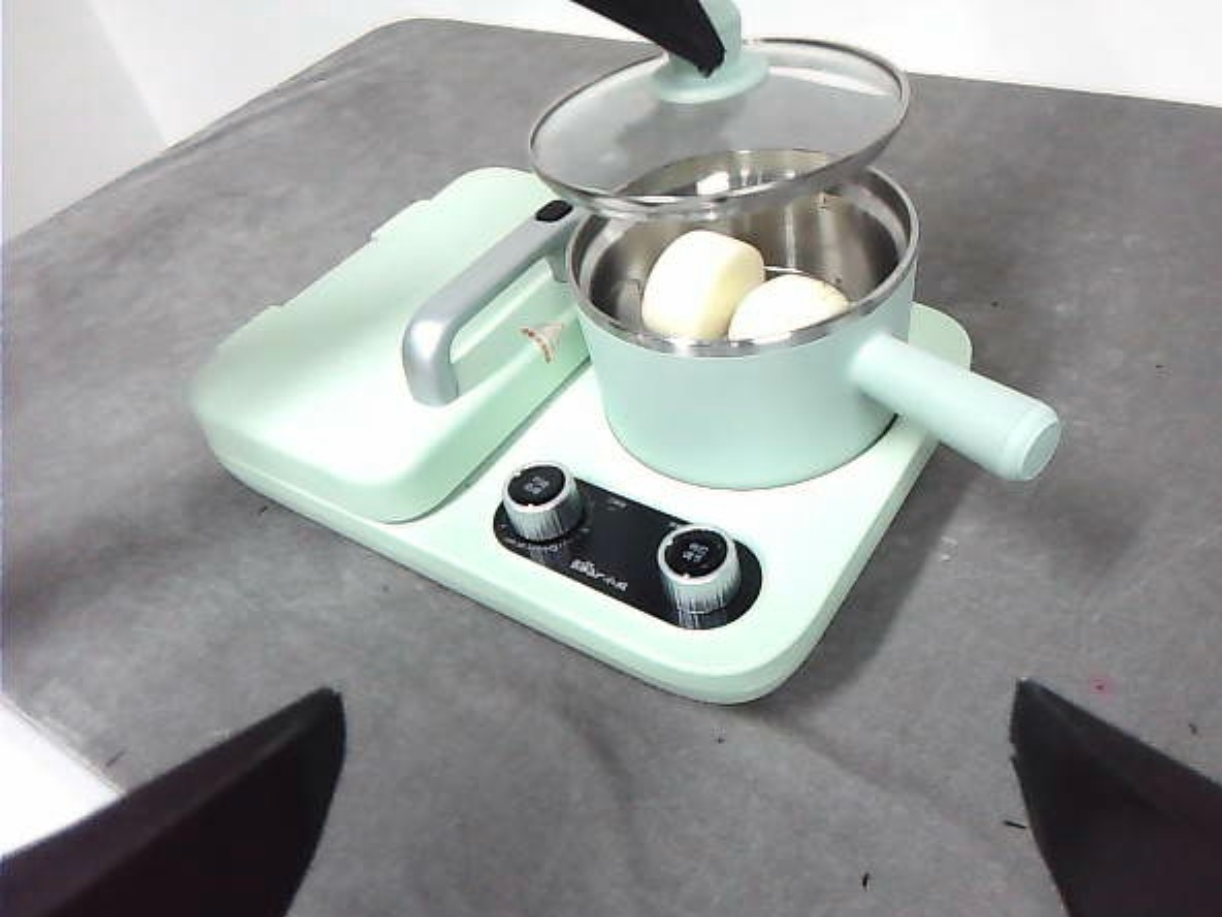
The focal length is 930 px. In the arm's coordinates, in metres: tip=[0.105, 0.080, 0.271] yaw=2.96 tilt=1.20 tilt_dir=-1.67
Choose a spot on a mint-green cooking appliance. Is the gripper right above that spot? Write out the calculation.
Mint-green cooking appliance: pixel (556, 486)
Where the gripper would land: below the picture
Offset right in the picture ≈ -0.087 m
Offset up in the picture ≈ 0.235 m
Picture right, in the arm's axes = (cos(yaw), sin(yaw)) = (cos(2.96), sin(2.96)) = (-0.984, 0.181)
Picture up, in the arm's axes = (-sin(yaw), cos(yaw)) = (-0.181, -0.984)
Move = offset right * picture right + offset up * picture up = -0.087 * (-0.984, 0.181) + 0.235 * (-0.181, -0.984) = (0.043, -0.247) m
New position = tip + move = (0.105, 0.080) + (0.043, -0.247) = (0.148, -0.167) m
Distance to move = sqrt(0.043^2 + (-0.247)^2) = 0.251 m
Lined up (within 0.02 m)? 0.251 >= 0.02, so no
